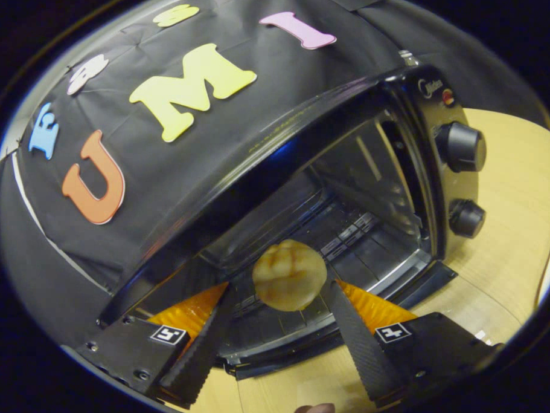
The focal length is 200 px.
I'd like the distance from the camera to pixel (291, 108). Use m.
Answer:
0.509 metres.
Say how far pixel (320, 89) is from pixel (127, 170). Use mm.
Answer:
674 millimetres.
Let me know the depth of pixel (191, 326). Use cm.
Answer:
7.9 centimetres.
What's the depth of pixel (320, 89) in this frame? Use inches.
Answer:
19.6 inches.
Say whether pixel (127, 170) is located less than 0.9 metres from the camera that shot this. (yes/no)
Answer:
Yes.
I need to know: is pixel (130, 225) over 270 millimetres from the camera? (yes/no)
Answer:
Yes.
